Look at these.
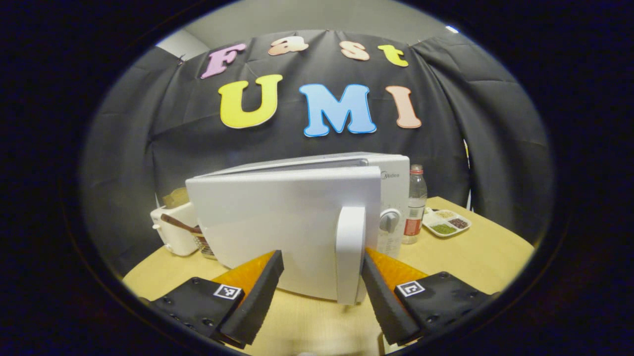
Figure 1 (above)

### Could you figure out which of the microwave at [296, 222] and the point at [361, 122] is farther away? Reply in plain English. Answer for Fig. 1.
Of the microwave at [296, 222] and the point at [361, 122], the one with the larger depth is the point at [361, 122].

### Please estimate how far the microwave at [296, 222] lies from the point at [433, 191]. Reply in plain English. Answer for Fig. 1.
The Euclidean distance from the microwave at [296, 222] to the point at [433, 191] measures 97.1 cm.

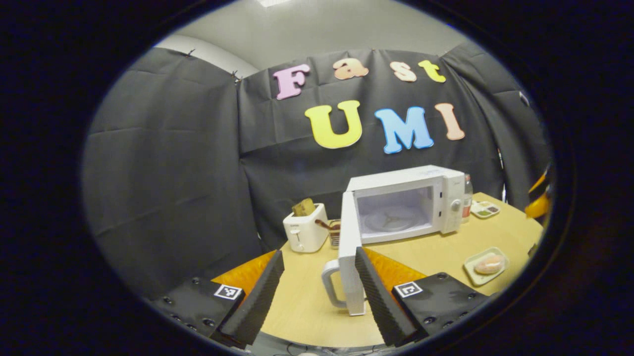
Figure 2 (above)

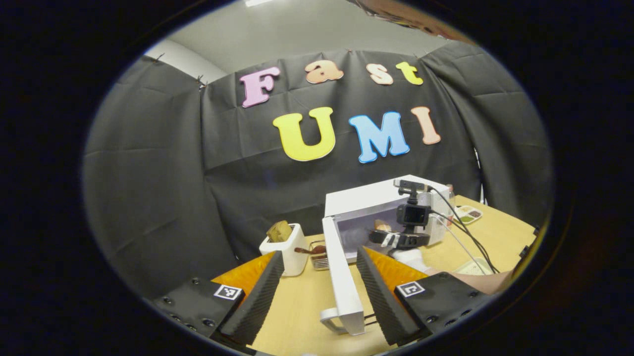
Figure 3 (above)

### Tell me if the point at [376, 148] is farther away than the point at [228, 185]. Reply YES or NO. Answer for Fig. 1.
YES

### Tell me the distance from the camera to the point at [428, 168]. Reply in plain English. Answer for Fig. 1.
The depth of the point at [428, 168] is 77.1 cm.

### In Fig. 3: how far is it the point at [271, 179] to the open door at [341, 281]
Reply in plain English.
The direct distance between the point at [271, 179] and the open door at [341, 281] works out to 74.2 cm.

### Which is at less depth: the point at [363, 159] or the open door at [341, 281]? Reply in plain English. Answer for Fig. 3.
Depth-wise, of the point at [363, 159] and the open door at [341, 281], the nearer is the open door at [341, 281].

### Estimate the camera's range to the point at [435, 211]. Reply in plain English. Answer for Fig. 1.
The point at [435, 211] has a depth from the camera of 48.9 cm.

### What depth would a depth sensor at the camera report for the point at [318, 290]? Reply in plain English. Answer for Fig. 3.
Relative to the camera, the point at [318, 290] sits at a depth of 42.5 cm.

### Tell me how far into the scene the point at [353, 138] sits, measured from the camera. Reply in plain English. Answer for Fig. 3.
Judging by eye, the point at [353, 138] is 89.2 cm from the camera.

